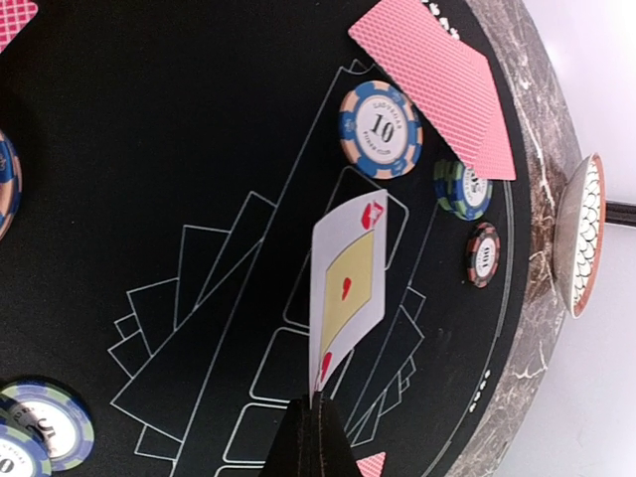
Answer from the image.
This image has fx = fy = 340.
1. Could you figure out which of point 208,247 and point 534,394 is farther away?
point 534,394
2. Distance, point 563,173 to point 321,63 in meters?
0.358
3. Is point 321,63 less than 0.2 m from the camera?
yes
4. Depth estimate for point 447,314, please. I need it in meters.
0.197
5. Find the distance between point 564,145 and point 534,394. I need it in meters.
0.350
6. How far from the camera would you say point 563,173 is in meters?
0.321
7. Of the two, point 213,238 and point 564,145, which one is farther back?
point 564,145
